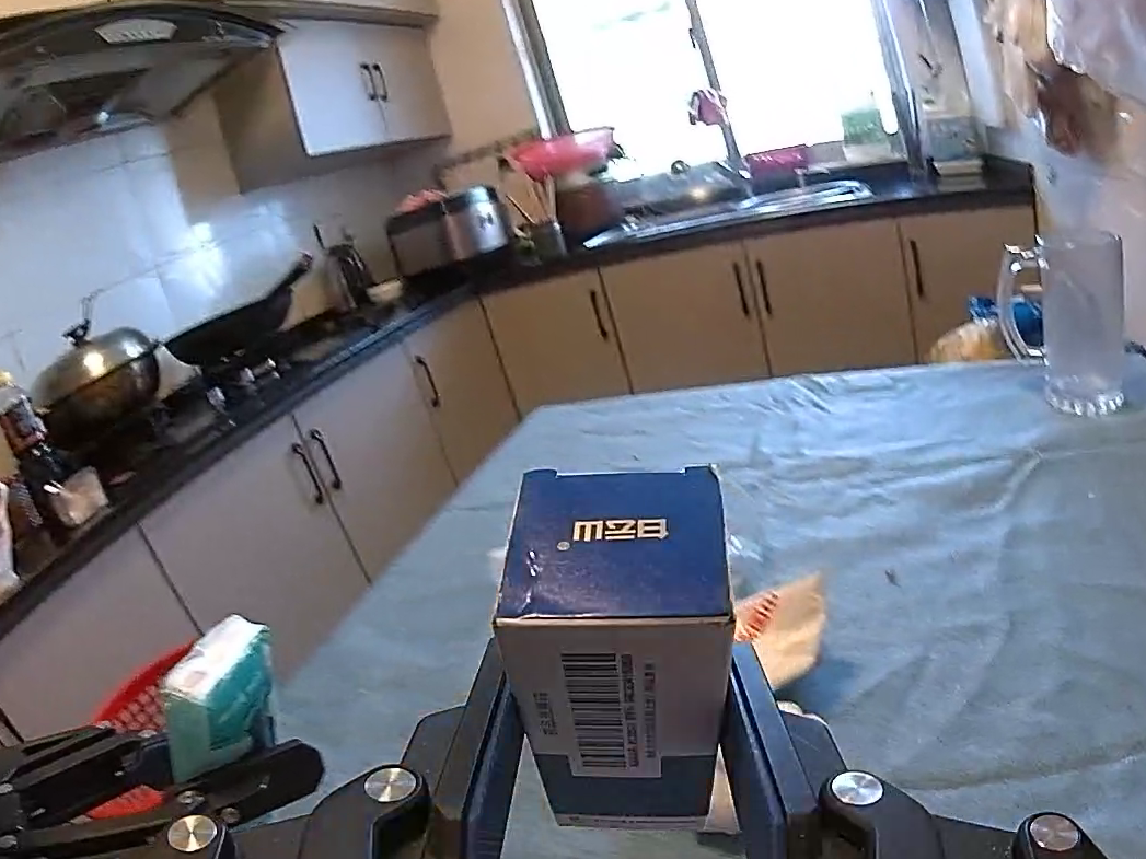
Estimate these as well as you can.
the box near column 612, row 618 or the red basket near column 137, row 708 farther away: The red basket.
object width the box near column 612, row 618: 34 mm.
